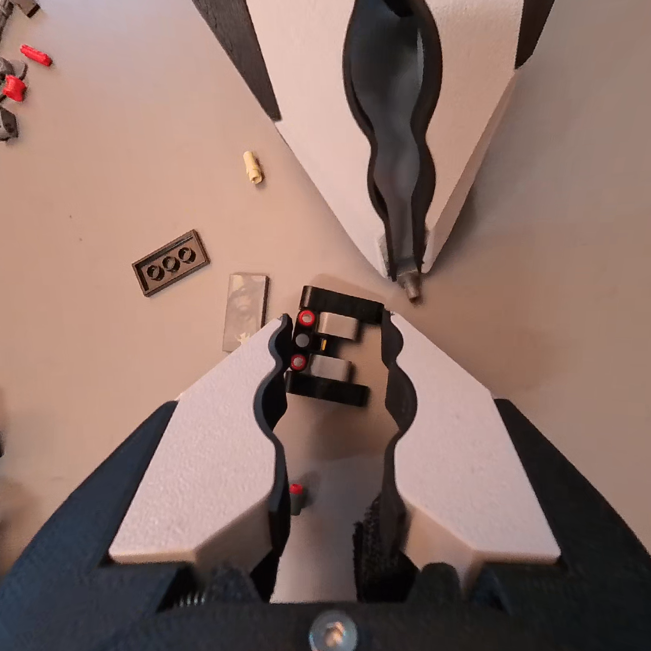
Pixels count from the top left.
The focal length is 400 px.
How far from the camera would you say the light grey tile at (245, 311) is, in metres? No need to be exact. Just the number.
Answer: 0.16
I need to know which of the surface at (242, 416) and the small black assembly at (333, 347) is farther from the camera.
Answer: small black assembly at (333, 347)
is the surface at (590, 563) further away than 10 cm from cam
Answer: no
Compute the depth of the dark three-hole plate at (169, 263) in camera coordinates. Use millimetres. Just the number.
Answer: 177
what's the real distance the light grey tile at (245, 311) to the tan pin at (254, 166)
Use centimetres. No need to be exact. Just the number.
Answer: 6
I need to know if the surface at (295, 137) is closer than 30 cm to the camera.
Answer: yes
